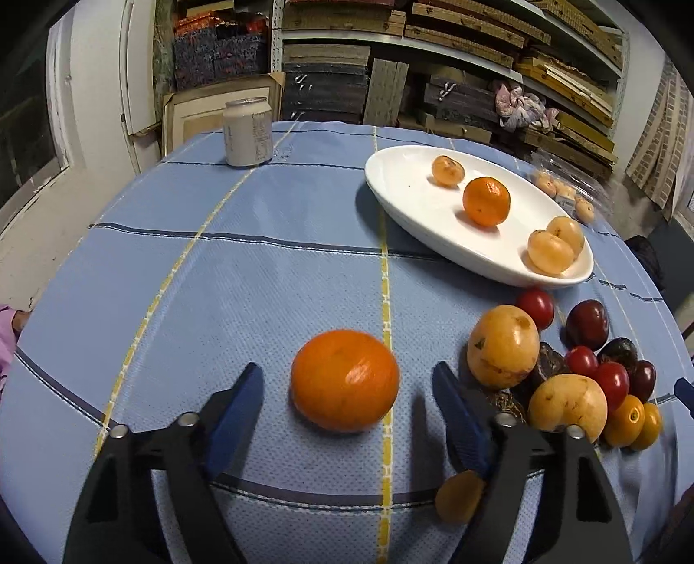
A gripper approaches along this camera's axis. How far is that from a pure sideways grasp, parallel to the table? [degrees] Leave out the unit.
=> 47
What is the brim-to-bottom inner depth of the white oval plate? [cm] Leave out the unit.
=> 3.3
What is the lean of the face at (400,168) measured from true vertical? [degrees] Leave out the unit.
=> 53
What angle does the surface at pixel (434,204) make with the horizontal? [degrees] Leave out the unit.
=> 1
